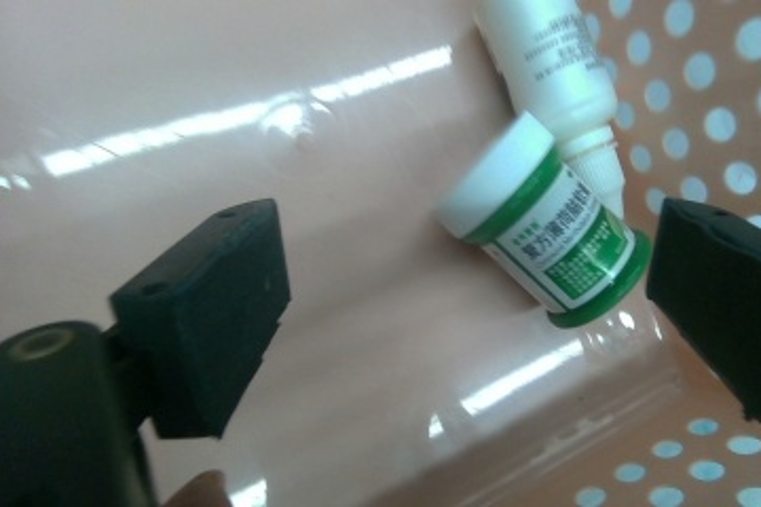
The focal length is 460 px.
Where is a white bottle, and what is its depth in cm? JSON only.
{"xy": [533, 32], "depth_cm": 13.4}
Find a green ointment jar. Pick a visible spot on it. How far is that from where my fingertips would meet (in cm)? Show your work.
Where the fingertips would meet: at (466, 234), depth ≈ 10.8 cm
Green ointment jar: at (518, 208), depth ≈ 12.0 cm
Ahead = object depth − fingertip depth = 12.0 − 10.8 = 1.2 cm
Right of the fingertips ≈ 1.4 cm
Down from the fingertips ≈ -0.7 cm
Straight-line distance = √(ahead² + right² + down²) = √(1.2² + 1.4² + (-0.7)²) = 2.0 cm
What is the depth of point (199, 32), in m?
0.14
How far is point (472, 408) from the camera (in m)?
0.15
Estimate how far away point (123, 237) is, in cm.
12.9
